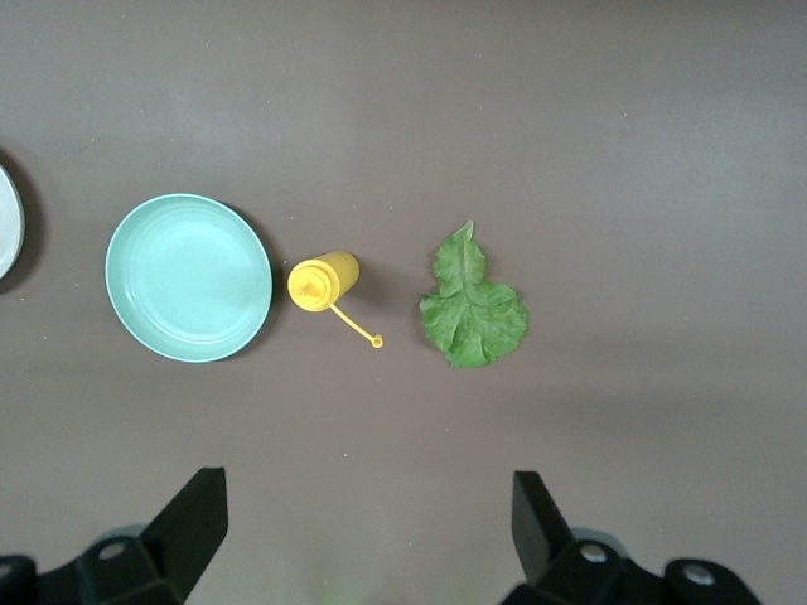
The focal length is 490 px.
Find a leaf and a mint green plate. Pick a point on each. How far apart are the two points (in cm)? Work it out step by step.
Leaf: pixel (474, 320), depth ≈ 57.3 cm
Mint green plate: pixel (189, 274), depth ≈ 58.4 cm
Difference across the image ≈ 34.5 cm
Depth difference = 58.4 − 57.3 = 1.1 cm
Distance = √(difference across the image² + depth difference²) = √(34.5² + 1.1²) = 34.5 cm
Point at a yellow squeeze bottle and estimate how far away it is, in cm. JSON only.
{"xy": [323, 277], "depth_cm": 43.1}
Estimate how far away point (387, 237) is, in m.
0.571
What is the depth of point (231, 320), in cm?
58.9
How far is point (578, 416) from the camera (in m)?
0.601
